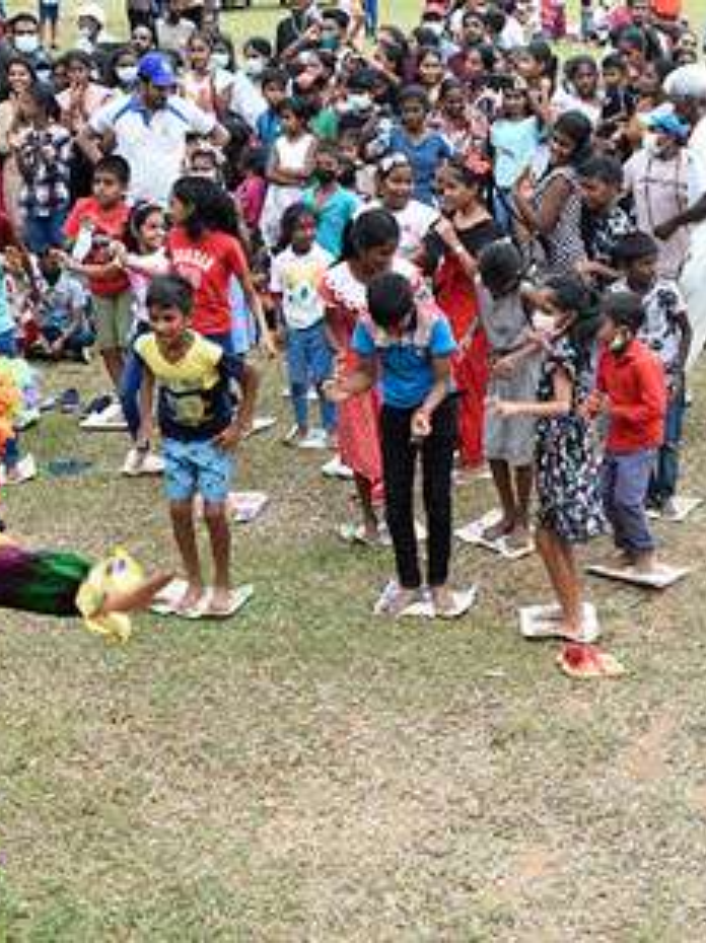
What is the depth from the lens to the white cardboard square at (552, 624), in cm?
723.4
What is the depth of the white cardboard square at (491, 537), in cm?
828.9
